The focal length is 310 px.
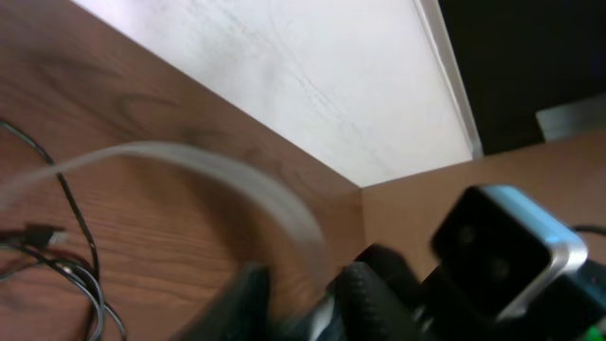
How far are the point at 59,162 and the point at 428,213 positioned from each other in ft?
2.810

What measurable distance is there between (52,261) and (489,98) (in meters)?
0.828

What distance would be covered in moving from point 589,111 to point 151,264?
98.9 centimetres

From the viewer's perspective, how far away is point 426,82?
553 millimetres

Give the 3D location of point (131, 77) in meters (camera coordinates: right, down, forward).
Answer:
(-0.241, -0.130, 0.423)

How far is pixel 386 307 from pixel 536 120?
944 millimetres

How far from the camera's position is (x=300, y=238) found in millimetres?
678

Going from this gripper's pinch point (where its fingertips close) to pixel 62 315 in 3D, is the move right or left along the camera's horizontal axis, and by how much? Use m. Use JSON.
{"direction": "left", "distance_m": 0.237}

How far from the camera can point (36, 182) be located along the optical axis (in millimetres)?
307

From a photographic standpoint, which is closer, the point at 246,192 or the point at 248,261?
the point at 248,261

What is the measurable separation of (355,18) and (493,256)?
38.6cm

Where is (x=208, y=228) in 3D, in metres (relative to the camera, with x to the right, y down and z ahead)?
(-0.149, 0.089, 0.476)

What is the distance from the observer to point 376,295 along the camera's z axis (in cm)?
7.2

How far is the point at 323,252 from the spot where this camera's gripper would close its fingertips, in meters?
0.673

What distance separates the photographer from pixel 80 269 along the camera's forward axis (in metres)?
0.319

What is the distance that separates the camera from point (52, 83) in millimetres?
339

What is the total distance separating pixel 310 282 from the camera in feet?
2.200

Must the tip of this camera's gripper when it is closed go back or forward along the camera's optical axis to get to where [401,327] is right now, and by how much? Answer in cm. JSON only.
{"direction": "back", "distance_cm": 3.6}

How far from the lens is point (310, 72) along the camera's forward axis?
0.515 metres

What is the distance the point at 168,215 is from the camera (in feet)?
1.383

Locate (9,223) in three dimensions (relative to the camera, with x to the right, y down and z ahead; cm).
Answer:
(-27.5, 4.9, 28.3)

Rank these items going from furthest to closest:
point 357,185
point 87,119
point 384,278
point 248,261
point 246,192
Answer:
point 357,185, point 246,192, point 248,261, point 87,119, point 384,278

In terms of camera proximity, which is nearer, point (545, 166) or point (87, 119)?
point (87, 119)

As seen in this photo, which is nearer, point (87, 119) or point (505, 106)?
point (87, 119)

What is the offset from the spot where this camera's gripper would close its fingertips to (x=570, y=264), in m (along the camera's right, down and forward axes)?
(0.091, -0.002, 0.009)

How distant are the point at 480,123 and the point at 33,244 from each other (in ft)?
2.943

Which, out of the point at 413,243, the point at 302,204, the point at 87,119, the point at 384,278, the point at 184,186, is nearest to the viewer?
the point at 384,278
